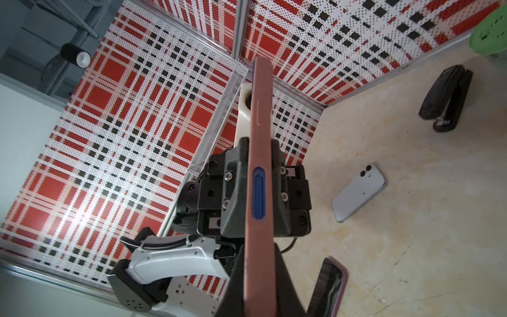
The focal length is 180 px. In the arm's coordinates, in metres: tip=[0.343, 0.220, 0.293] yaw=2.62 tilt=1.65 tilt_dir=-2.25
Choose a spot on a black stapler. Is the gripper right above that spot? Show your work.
Black stapler: pixel (445, 97)
Where the gripper would land: below the image
Gap right in the image ≈ 0.217 m
Gap up in the image ≈ 0.222 m
Image right, in the arm's axes = (cos(yaw), sin(yaw)) = (cos(2.62), sin(2.62)) = (-0.867, 0.498)
Image up, in the arm's axes = (-sin(yaw), cos(yaw)) = (-0.498, -0.867)
Move = gap right · image right + gap up · image up = 0.217 · (-0.867, 0.498) + 0.222 · (-0.498, -0.867) = (-0.299, -0.084) m
New position = tip + move = (0.343, 0.220) + (-0.299, -0.084) = (0.044, 0.136) m
Distance to move = √((-0.299)² + (-0.084)²) = 0.311 m
Lined up (within 0.02 m)? 0.311 ≥ 0.02, so no
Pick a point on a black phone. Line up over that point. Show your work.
Black phone: pixel (329, 285)
Where the gripper would land: below the image
Gap right in the image ≈ -0.171 m
Gap up in the image ≈ 0.212 m
Image right, in the arm's axes = (cos(yaw), sin(yaw)) = (cos(2.62), sin(2.62)) = (-0.867, 0.498)
Image up, in the arm's axes = (-sin(yaw), cos(yaw)) = (-0.498, -0.867)
Move = gap right · image right + gap up · image up = -0.171 · (-0.867, 0.498) + 0.212 · (-0.498, -0.867) = (0.043, -0.269) m
New position = tip + move = (0.343, 0.220) + (0.043, -0.269) = (0.386, -0.049) m
Distance to move = √(0.043² + (-0.269)²) = 0.272 m
Already lined up (within 0.02 m)? 0.272 ≥ 0.02, so no
